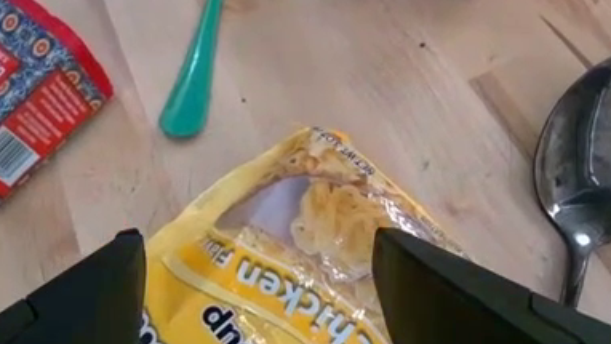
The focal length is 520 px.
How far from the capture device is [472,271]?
0.092m

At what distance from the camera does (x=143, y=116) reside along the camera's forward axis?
23.1 centimetres

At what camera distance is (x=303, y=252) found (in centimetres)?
16.5

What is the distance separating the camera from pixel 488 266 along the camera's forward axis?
20.1 centimetres

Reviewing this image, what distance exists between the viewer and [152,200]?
21.4 cm

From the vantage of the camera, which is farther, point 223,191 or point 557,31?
point 557,31

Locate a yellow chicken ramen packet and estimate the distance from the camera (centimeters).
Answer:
(306, 303), 15.9 centimeters

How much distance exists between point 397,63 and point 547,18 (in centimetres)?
6.7

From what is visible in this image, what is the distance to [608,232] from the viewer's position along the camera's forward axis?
0.650ft

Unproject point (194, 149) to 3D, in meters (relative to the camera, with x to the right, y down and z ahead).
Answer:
(-0.049, -0.010, 0.223)

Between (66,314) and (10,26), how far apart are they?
0.179 metres

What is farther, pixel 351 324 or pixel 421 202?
pixel 421 202

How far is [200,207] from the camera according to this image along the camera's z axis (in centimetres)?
18.6

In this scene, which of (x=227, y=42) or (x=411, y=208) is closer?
(x=411, y=208)

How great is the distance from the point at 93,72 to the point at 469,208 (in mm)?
161

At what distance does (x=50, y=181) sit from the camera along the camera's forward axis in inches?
8.62

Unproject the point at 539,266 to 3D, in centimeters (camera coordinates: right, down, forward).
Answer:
(8.2, 3.3, 20.0)

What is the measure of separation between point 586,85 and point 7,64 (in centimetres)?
21.9
